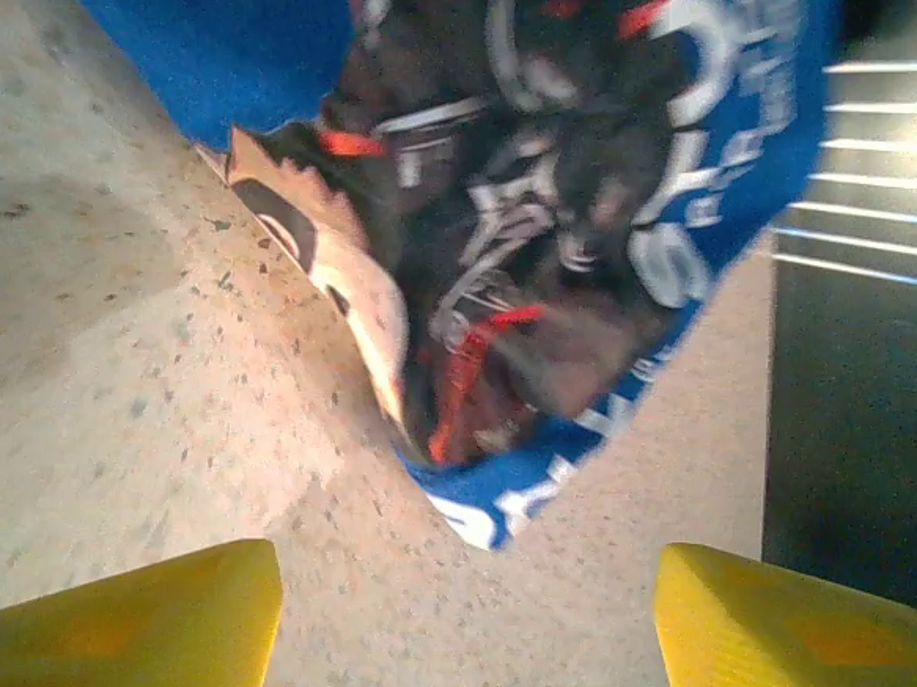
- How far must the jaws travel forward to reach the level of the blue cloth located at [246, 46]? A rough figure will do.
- 4 cm
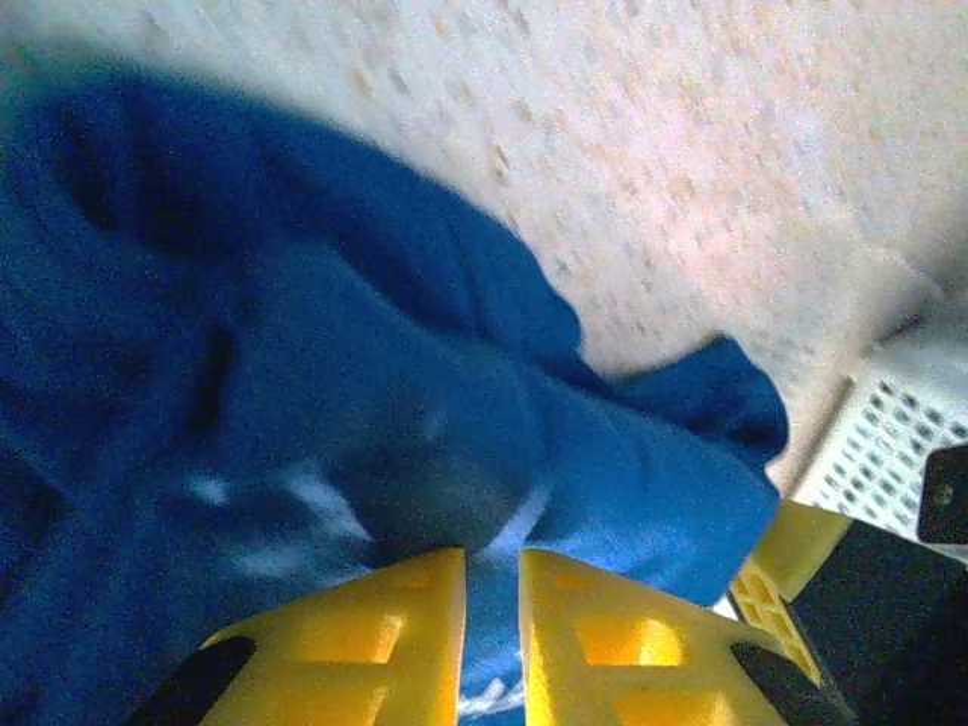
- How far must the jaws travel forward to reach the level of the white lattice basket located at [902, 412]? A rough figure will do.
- 22 cm
